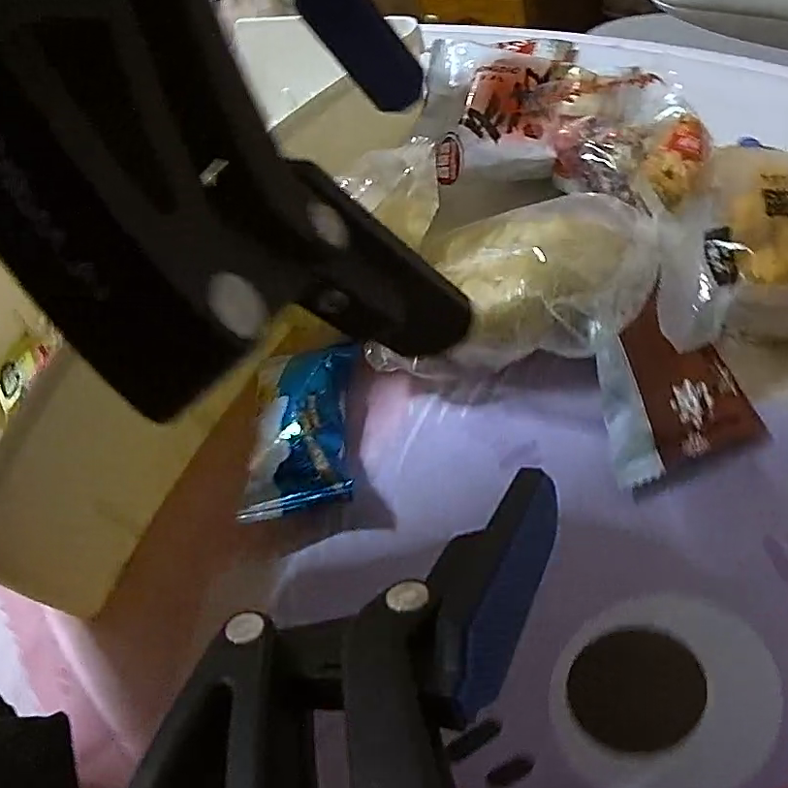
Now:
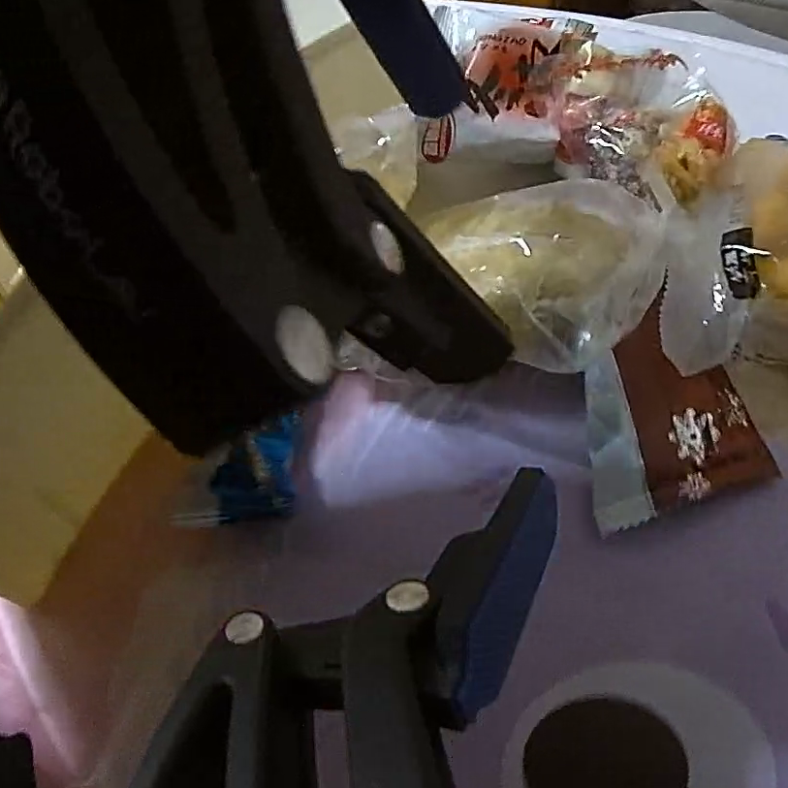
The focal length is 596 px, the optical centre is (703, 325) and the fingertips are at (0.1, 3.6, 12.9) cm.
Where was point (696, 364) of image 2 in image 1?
[690, 343]
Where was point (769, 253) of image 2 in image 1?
[745, 246]
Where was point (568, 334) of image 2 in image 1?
[582, 325]
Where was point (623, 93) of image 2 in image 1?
[609, 112]
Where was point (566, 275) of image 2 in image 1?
[577, 276]
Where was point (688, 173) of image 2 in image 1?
[672, 182]
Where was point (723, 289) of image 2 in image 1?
[708, 279]
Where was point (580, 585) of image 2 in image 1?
[603, 532]
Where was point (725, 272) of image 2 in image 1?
[709, 265]
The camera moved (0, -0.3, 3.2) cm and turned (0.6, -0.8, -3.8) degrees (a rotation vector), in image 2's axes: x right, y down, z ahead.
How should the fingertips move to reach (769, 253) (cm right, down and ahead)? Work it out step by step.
Same point in image 1: (745, 246)
Lens distortion: small
Corrected for the turn = (745, 246) rotated by (-0.6, 0.8, 3.8) degrees = (758, 255)
Shift in x = 758 − 769 = -11 px
Pixels from centre = 758 − 703 = 55 px
Depth = (focal length × move right − pixels from centre × move ahead) / shift = (596 × 0 − 55 × 3.2) / (-11) = (0 − 176) / (-11) = -176 / (-11) = 16.0 cm
Right of the camera = (x − centre x) × depth / focal length = (769 − 703) × 16.0 / 596 = 1.8 cm
Down from the camera = (y − centre y) × depth / focal length = (253 − 325) × 16.0 / 596 = -1.9 cm
From the fingertips = (right, down, depth) − fingertips = (1.8, -1.9, 16.0) − (0.1, 3.6, 12.9) = (1.7, -5.5, 3.1) cm
Is that point where the fingertips would close? no
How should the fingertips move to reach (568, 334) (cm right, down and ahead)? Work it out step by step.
Same point in image 1: (582, 325)
Lens distortion: small
Corrected for the turn = (582, 325) rotated by (-0.6, 0.8, 3.8) degrees = (591, 324)
Shift in x = 591 − 568 = 23 px
Pixels from centre = 591 − 703 = -112 px
Depth = (focal length × move right − pixels from centre × move ahead) / shift = (596 × 0 − (-112) × 3.2) / 23 = (0 − (-358.4)) / 23 = 358.4 / 23 = 15.6 cm
Right of the camera = (x − centre x) × depth / focal length = (568 − 703) × 15.6 / 596 = -3.5 cm
Down from the camera = (y − centre y) × depth / focal length = (334 − 325) × 15.6 / 596 = 0.2 cm
From the fingertips = (right, down, depth) − fingertips = (-3.5, 0.2, 15.6) − (0.1, 3.6, 12.9) = (-3.6, -3.4, 2.7) cm
Is that point where the fingertips would close? no
